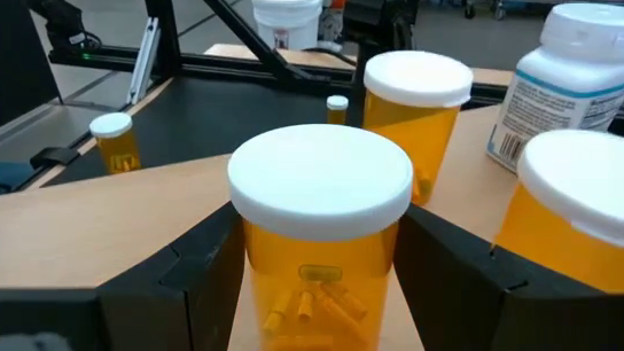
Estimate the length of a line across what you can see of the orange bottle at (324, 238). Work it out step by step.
Actual size: about 3.6 cm
Edge pixels: (246, 238), (395, 238)
Apparent size = 395 - 246 = 149 px
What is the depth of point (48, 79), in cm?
234.2
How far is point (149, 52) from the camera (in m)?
0.620
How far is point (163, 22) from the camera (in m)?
0.631
